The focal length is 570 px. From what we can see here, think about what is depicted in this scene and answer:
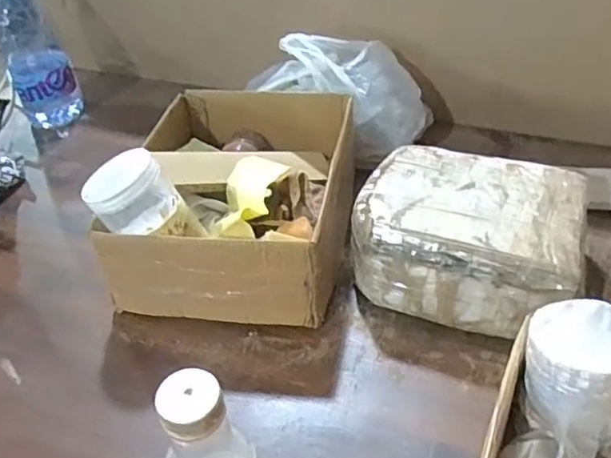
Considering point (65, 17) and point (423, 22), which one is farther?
point (65, 17)

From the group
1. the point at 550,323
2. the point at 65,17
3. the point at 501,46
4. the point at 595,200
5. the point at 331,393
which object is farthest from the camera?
the point at 65,17

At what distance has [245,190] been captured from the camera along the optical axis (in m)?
0.67

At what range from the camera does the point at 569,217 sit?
1.960 ft

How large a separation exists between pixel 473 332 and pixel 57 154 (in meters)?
0.70

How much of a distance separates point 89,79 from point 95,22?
0.13 metres

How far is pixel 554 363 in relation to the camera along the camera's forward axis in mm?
398

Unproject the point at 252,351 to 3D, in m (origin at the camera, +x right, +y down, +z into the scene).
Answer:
(-0.058, 0.132, 0.614)

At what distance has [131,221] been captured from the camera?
0.64 meters

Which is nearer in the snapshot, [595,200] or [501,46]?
[595,200]

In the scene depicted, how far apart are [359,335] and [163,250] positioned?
0.748 feet

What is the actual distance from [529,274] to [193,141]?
18.08 inches

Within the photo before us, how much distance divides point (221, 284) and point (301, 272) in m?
0.09

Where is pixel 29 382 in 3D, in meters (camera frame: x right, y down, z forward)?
(-0.298, 0.165, 0.596)

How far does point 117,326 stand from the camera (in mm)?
645

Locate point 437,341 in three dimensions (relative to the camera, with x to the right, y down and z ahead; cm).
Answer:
(14.0, 11.9, 61.0)

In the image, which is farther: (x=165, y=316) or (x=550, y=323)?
(x=165, y=316)

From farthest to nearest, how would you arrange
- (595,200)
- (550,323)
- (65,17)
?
(65,17), (595,200), (550,323)

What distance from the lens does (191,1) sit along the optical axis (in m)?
0.99

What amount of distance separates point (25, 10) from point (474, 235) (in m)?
0.77

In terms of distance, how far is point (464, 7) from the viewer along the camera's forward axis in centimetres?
84.7

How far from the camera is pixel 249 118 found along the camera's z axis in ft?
2.70

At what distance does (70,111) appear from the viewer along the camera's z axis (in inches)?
38.52
